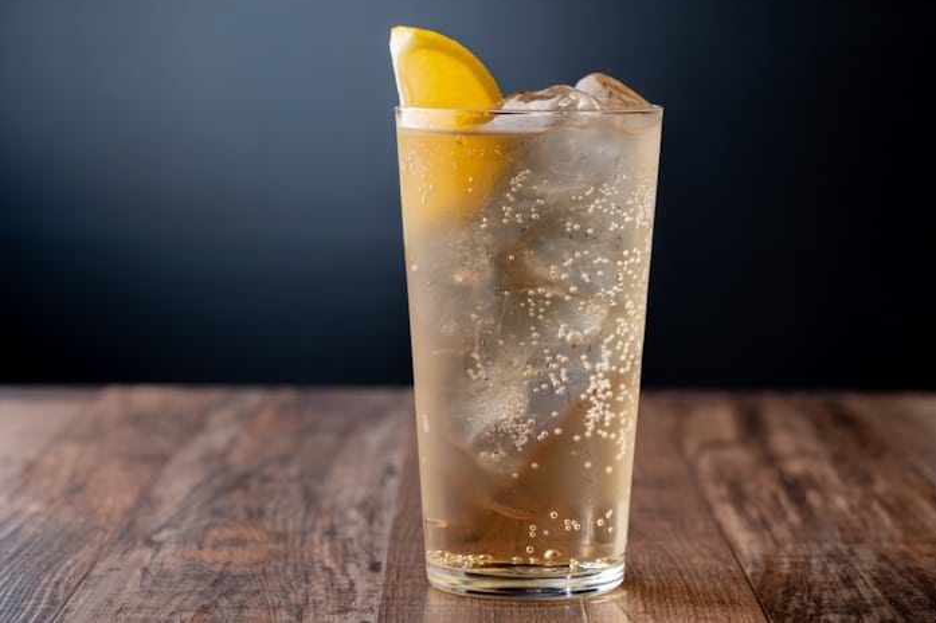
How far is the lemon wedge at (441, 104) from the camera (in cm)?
88.4
